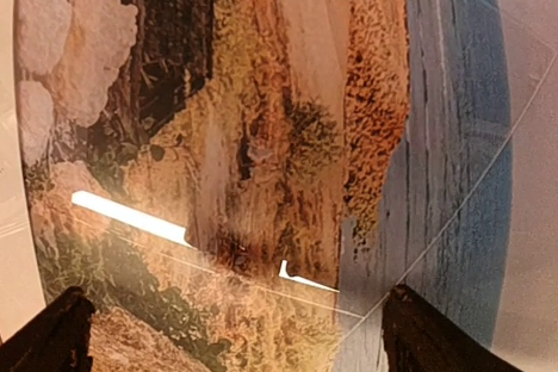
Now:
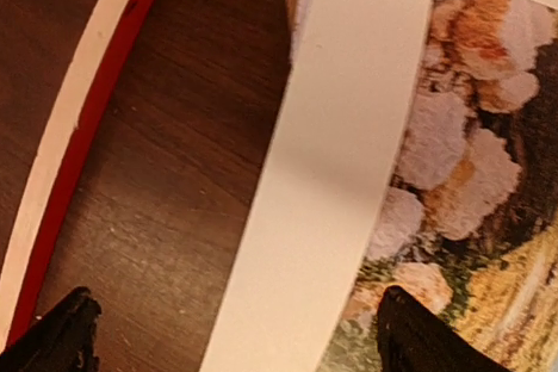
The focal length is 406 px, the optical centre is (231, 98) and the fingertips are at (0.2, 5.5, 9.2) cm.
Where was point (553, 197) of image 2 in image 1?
[200, 32]
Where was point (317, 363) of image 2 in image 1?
[42, 291]
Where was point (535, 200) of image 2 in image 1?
[171, 46]
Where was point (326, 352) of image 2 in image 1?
[41, 278]
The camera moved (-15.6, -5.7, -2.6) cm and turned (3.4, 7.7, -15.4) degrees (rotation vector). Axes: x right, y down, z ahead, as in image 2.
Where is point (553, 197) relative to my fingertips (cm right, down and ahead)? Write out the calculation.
Match in image 1: (200, 32)
Lens distortion: too large to triangulate
Depth ≈ 13.1 cm
Right of the camera ≈ 13.8 cm
Down from the camera ≈ 4.2 cm
Offset = (right, down, depth) − fingertips = (13.8, 4.2, 13.1) − (0.2, 5.5, 9.2) = (13.6, -1.3, 3.9) cm
Is that point where the fingertips would close? no
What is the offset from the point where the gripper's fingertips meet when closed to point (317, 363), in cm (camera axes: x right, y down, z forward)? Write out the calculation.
Match in image 1: (42, 291)
Lens distortion: too large to triangulate
Depth ≈ 15.3 cm
Right of the camera ≈ 3.9 cm
Down from the camera ≈ 11.9 cm
Offset = (right, down, depth) − fingertips = (3.9, 11.9, 15.3) − (0.2, 5.5, 9.2) = (3.7, 6.4, 6.1) cm
Is that point where the fingertips would close? no
